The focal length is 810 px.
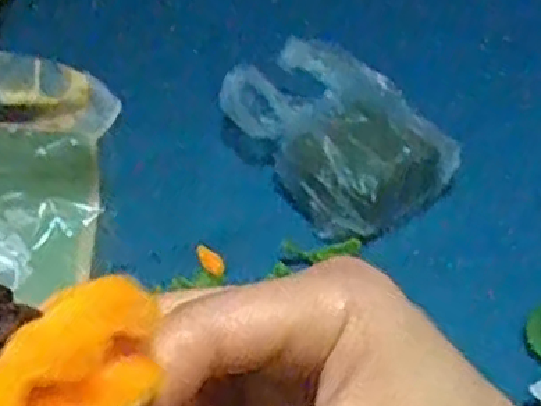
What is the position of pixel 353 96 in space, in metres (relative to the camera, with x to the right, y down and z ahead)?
(0.088, -0.112, 0.854)

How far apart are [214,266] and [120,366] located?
0.621 metres

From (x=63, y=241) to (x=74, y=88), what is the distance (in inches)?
8.38

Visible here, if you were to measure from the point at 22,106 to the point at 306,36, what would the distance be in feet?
1.020

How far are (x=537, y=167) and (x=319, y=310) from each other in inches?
23.45

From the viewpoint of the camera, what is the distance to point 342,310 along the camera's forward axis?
7.51 inches

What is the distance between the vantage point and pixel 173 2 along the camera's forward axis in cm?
97.1

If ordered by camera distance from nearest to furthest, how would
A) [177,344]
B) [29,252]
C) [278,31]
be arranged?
1. [177,344]
2. [29,252]
3. [278,31]

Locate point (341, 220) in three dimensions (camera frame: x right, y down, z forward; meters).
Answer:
(0.069, 0.017, 0.780)

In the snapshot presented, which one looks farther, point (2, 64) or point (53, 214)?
point (2, 64)

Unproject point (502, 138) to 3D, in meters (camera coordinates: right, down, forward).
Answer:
(0.214, -0.060, 0.740)

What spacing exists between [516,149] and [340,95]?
200 mm

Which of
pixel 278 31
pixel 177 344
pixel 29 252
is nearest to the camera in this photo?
pixel 177 344

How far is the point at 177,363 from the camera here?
17.6 centimetres

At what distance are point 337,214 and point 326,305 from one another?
1.937ft

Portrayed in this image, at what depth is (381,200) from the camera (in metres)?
0.758

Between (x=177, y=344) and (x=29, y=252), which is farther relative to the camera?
(x=29, y=252)

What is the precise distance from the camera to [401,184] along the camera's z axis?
75.4 cm

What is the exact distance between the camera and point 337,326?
0.188 metres

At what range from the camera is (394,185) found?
751 mm

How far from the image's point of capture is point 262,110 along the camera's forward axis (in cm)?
82.9

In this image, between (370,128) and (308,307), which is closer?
(308,307)

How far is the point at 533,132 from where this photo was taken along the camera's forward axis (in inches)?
27.79
